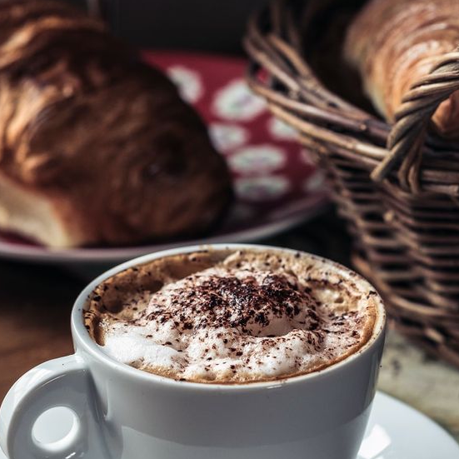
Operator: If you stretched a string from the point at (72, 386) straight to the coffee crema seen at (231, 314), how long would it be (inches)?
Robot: About 1.9 in
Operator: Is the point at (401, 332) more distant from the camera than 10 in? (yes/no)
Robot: Yes
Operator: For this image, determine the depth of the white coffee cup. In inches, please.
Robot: About 16.6 in
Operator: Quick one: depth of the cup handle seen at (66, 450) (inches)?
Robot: About 17.5 in
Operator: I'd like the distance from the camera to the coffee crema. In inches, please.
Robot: About 17.5 in
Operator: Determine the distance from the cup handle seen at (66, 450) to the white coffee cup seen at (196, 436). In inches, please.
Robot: About 1.8 in
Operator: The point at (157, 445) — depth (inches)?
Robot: About 16.9 in
